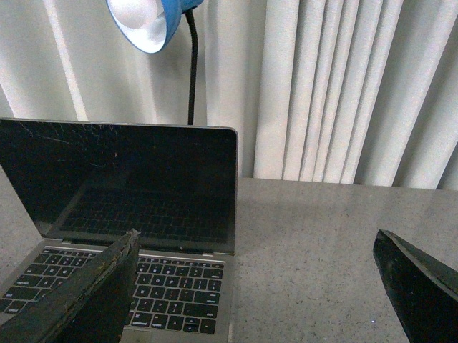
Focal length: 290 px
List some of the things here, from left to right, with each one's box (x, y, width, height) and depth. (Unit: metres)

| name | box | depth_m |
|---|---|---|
| silver laptop | [0, 119, 237, 223] | 0.354 |
| white curtain | [0, 0, 458, 189] | 0.501 |
| blue and white lamp | [107, 0, 96, 54] | 0.360 |

